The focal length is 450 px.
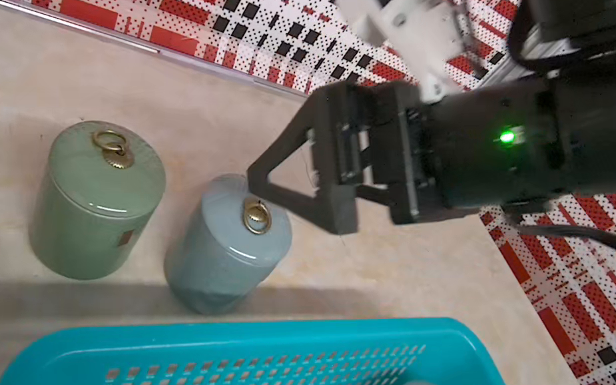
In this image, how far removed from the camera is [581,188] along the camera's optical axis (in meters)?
0.21

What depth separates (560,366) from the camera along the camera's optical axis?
0.66 metres

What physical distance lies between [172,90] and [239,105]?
9.8 cm

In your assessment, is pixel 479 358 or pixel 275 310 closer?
pixel 479 358

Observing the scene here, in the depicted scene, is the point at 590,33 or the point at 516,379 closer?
the point at 590,33

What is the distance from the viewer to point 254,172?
267 mm

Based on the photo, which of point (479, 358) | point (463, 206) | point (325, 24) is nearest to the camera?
point (463, 206)

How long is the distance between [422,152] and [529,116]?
0.159ft

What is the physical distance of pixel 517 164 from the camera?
0.699 ft

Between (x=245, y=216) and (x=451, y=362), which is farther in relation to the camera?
(x=451, y=362)

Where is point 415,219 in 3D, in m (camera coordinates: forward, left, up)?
(0.220, -0.049, -0.012)

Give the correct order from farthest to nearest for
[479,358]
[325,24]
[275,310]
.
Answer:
[325,24] → [275,310] → [479,358]

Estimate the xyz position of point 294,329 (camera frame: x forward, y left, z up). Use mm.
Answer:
(281, 10, -79)

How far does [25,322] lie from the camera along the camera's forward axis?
0.948 ft

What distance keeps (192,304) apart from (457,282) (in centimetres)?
40.4

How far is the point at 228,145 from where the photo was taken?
0.53m

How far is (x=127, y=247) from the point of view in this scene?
0.33 meters

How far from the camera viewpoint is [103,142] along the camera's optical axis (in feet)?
0.97

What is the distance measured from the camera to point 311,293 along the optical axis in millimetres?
467

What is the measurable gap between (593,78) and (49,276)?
34.6 cm

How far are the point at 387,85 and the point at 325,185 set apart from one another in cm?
5.7

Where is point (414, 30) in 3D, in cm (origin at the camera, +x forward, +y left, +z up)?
(26.0, -5.8, 8.5)

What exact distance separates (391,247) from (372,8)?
14.96 inches
